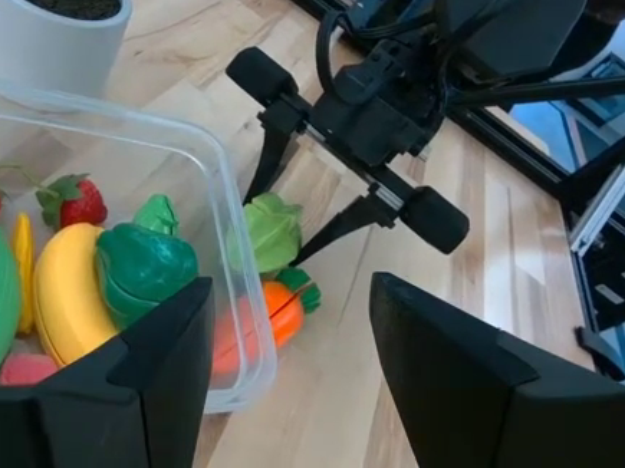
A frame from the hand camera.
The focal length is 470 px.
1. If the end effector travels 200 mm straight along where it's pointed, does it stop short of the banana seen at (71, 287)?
Nope
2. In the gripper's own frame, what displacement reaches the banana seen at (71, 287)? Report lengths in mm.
Left: 95 mm, down: 53 mm, forward: 99 mm
